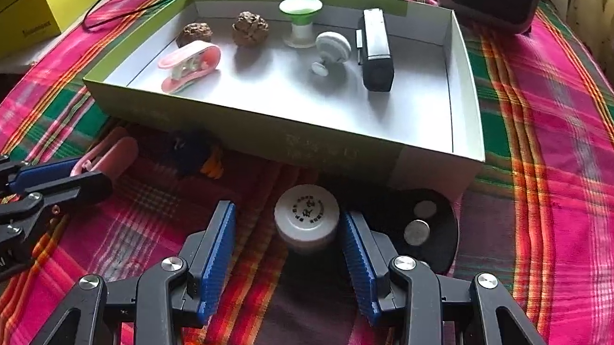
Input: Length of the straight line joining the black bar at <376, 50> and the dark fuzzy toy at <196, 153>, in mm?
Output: 119 millimeters
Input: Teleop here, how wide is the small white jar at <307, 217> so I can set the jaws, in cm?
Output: 2.4 centimeters
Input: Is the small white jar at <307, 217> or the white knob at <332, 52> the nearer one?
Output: The small white jar
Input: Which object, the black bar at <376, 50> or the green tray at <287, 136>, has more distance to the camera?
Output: The black bar
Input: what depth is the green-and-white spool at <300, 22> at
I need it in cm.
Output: 20.2 centimeters
